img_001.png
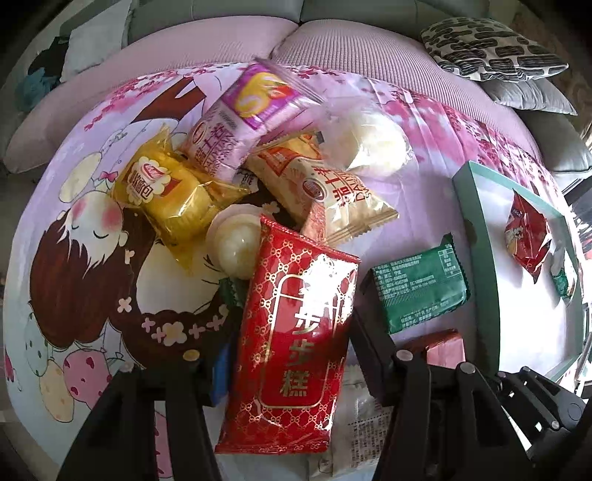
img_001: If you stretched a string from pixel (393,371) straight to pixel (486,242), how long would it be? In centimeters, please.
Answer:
13.9cm
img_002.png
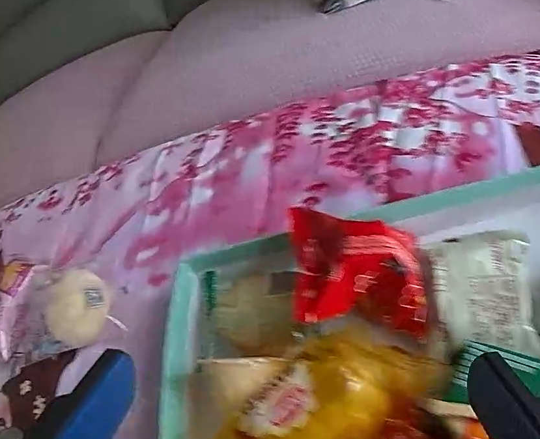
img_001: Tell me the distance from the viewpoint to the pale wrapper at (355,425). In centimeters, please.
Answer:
9.7cm
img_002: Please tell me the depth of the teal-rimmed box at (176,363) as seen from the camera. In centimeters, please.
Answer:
21.1cm
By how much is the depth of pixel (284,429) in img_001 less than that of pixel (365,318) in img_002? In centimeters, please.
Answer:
13.4cm
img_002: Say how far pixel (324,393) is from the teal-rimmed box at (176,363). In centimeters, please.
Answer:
9.5cm
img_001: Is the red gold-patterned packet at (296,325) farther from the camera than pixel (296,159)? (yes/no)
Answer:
no
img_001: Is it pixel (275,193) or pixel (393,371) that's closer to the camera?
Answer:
pixel (393,371)
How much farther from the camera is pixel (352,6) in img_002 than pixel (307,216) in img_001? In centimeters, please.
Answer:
34.3cm
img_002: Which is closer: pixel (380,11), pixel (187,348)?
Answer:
pixel (187,348)
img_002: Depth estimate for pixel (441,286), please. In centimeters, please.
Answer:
18.7cm
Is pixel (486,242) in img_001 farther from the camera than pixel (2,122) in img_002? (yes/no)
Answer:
no
